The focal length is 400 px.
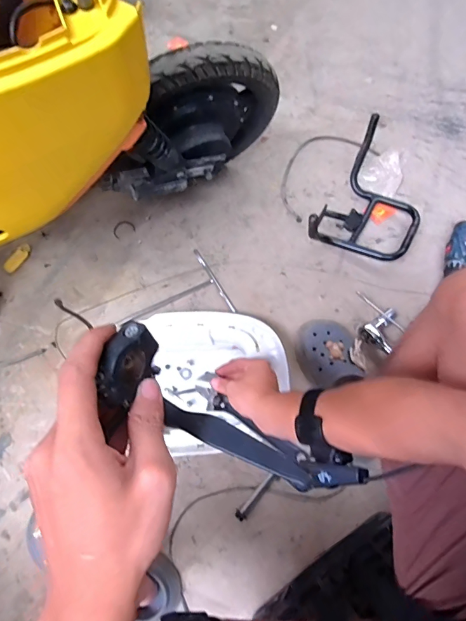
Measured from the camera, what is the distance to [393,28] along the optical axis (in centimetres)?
120.2

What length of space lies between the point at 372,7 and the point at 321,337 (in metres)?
1.144

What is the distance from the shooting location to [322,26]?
120.5 centimetres

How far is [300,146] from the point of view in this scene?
101.8cm

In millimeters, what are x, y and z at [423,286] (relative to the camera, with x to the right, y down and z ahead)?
(407, -51, 858)

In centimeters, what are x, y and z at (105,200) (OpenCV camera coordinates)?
(-29.6, -25.4, 93.0)

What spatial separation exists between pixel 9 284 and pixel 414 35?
1313 mm

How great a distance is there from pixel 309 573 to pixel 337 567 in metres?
0.056

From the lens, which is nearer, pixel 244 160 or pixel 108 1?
pixel 108 1

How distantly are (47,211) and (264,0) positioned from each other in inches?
42.40

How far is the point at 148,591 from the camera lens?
2.001ft

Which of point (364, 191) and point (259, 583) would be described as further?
point (364, 191)

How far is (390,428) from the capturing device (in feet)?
1.162

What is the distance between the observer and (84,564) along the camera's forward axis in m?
0.201

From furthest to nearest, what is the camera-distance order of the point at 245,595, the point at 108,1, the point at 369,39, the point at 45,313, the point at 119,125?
the point at 369,39 → the point at 45,313 → the point at 245,595 → the point at 119,125 → the point at 108,1

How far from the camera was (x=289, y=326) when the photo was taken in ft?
2.761

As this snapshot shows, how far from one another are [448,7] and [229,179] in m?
0.960

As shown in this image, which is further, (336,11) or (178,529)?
(336,11)

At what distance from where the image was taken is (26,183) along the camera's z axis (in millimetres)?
620

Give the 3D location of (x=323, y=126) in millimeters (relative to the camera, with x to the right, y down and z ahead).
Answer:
(239, -487, 1057)

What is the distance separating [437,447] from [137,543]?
25.0 cm

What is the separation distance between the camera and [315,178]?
0.974m

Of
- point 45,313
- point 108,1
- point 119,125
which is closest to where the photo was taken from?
point 108,1
